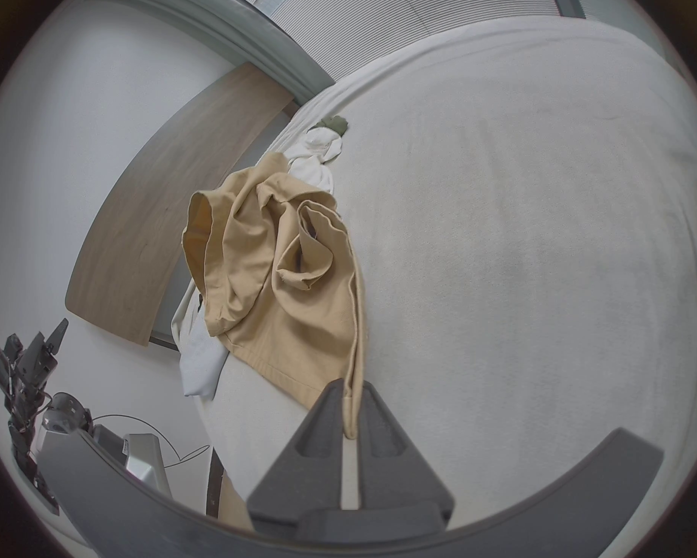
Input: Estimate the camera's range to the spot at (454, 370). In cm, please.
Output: 9.1 centimetres
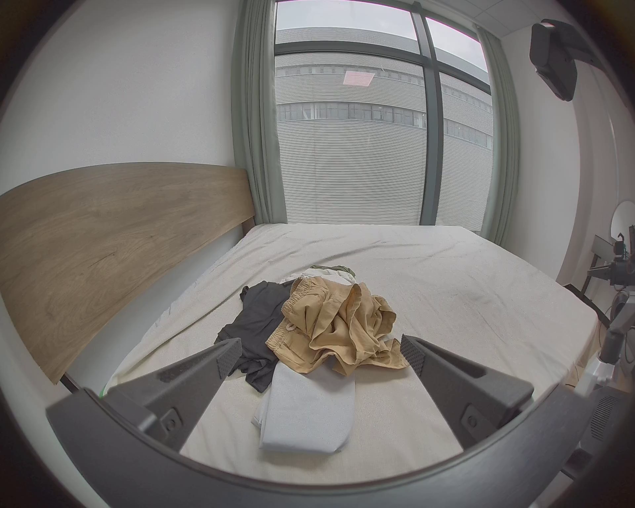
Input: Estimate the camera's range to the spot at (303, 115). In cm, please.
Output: 119.9 centimetres
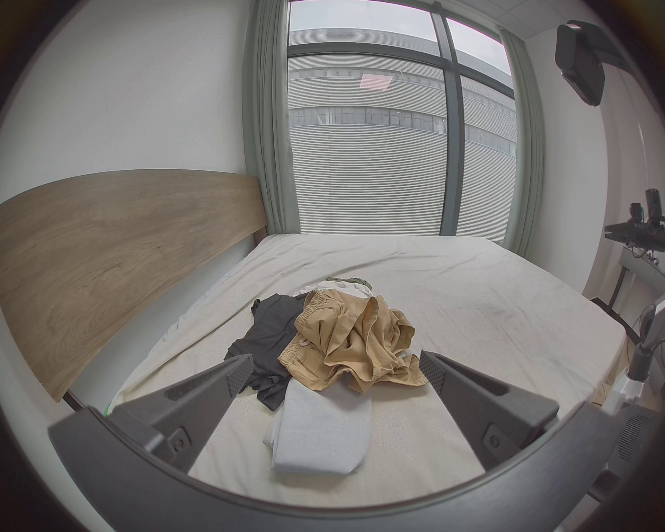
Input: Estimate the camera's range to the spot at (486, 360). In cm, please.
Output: 32.7 centimetres
